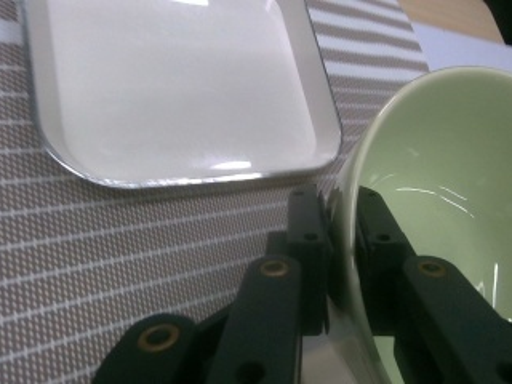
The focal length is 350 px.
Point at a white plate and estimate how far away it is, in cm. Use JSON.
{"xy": [183, 98], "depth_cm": 18.1}
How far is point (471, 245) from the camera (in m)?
0.157
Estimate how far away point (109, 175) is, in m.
0.151
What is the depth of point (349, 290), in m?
0.075
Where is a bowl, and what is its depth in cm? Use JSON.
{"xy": [503, 180], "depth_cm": 13.7}
